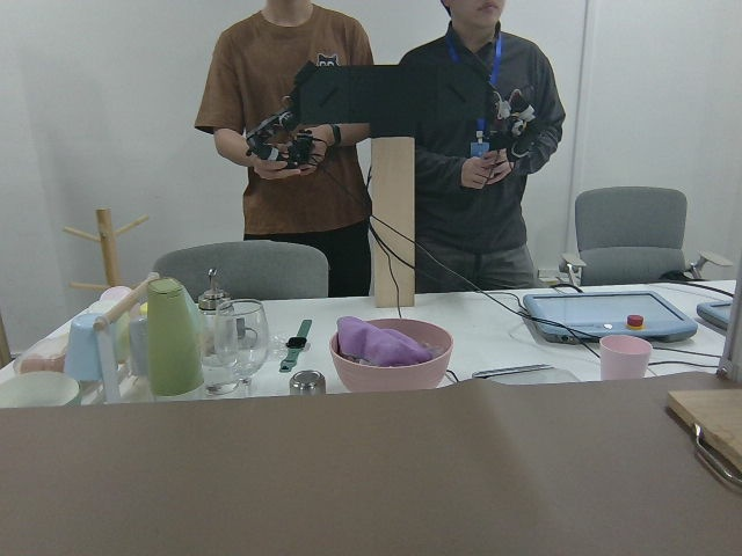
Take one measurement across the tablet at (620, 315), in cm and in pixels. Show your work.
Physical size ≈ 29.2 cm
Edge pixels: (536, 317), (685, 315)
Size in pixels = √((685 − 536)² + (317 − 315)²) = 149 px
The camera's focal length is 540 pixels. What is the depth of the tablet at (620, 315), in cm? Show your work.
Distance from the camera = focal length × physical size ÷ size in pixels = 540 × 29.2 ÷ 149 = 105.8 cm
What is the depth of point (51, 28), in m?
2.229
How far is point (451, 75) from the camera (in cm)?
114.1
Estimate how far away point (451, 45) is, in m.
1.537
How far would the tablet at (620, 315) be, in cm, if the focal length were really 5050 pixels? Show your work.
Distance from the camera = focal length × physical size ÷ size in pixels = 5050 × 29.2 ÷ 149 = 989.7 cm
